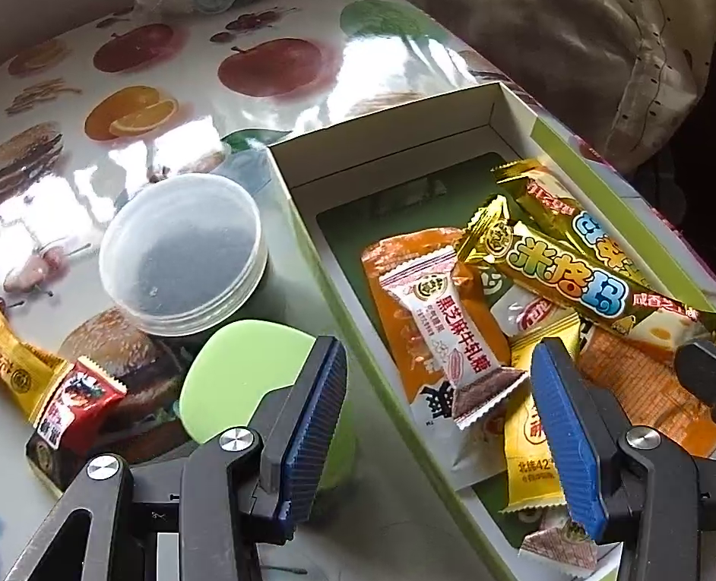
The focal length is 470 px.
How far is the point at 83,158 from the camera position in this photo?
0.916 ft

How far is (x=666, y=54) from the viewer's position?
1.409ft

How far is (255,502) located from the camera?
74 millimetres

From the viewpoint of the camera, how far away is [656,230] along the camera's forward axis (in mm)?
237

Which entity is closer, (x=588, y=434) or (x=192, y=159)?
(x=588, y=434)

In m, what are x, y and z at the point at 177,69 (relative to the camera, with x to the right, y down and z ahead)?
(-0.153, -0.171, 0.329)

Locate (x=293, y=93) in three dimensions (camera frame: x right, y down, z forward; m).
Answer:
(-0.049, -0.136, 0.306)

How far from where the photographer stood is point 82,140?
0.946 feet

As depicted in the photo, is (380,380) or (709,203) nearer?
(380,380)

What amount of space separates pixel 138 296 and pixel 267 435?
96 mm

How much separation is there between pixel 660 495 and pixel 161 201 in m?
0.188

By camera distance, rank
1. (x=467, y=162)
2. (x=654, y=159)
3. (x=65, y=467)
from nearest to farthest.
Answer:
(x=65, y=467) < (x=467, y=162) < (x=654, y=159)

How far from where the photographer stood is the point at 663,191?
0.617 m

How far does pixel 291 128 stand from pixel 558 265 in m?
0.188

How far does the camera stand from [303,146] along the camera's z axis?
23.1 cm

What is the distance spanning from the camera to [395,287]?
0.199 meters

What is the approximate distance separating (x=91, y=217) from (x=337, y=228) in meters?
0.156

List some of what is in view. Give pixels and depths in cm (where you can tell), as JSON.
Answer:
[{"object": "clear round container", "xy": [184, 251]}, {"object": "yellow candy", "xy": [9, 355]}, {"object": "fruit-print cover", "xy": [279, 69], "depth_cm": 32.3}, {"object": "shallow green-rimmed cardboard box", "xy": [518, 115], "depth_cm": 24.9}, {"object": "pale green lid", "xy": [245, 382], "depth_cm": 13.7}, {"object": "red packet", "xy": [77, 401], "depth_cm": 18.2}]
